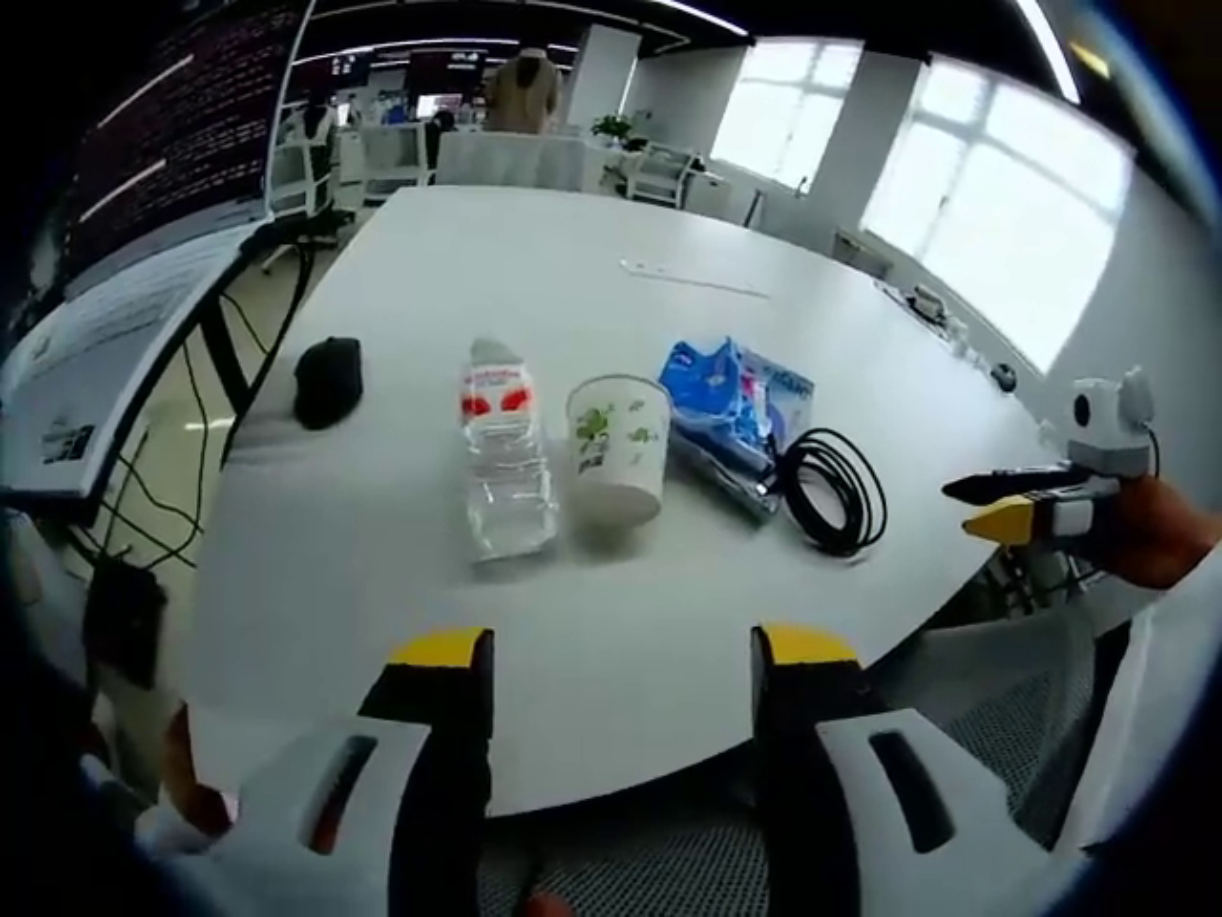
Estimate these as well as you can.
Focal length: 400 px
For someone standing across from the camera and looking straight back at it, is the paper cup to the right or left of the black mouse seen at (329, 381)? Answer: Left.
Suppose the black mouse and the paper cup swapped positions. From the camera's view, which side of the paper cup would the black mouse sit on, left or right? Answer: Right.
